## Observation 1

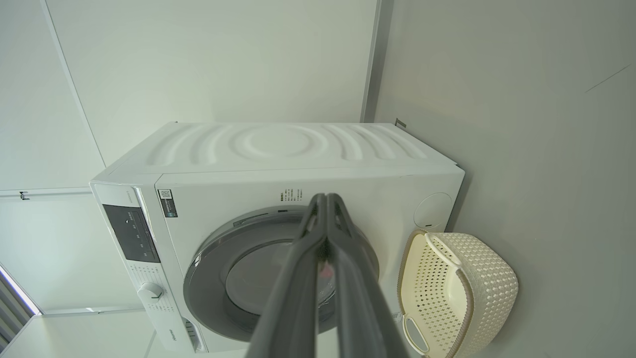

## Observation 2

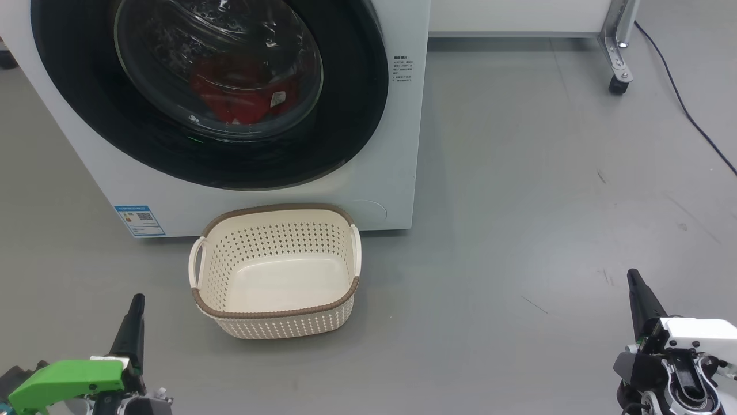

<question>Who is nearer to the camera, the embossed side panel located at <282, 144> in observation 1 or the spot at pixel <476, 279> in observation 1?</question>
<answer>spot at pixel <476, 279> in observation 1</answer>
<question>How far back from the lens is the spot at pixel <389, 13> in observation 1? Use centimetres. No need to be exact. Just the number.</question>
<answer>79</answer>
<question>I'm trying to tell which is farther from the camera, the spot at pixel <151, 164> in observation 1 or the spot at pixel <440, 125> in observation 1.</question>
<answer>spot at pixel <440, 125> in observation 1</answer>
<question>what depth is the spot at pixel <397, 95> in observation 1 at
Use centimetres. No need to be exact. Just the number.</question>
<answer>84</answer>
